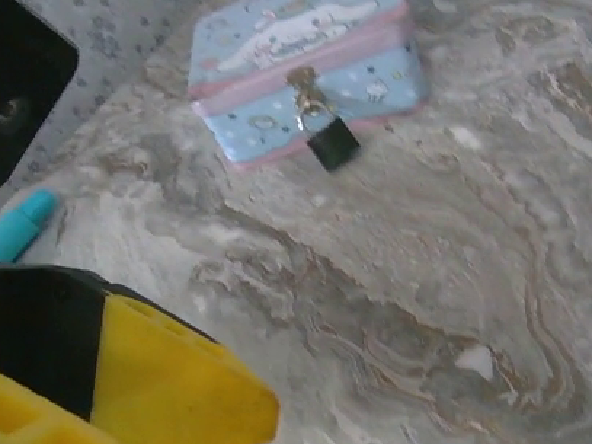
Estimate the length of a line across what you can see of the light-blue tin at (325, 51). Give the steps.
Real size ≈ 16.5 cm
Edges: (194, 98), (410, 21)
Size in the image = √((410 - 194)² + (98 - 21)²) = 229 px
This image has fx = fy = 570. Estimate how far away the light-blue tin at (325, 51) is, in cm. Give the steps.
Depth = focal length · real size / size in the image = 570 · 16.5 / 229 = 41.1 cm
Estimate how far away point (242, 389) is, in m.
0.165
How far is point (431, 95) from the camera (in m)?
0.445
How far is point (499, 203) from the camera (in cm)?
36.3
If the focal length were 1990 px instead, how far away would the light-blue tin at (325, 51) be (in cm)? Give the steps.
Depth = focal length · real size / size in the image = 1990 · 16.5 / 229 = 143.4 cm
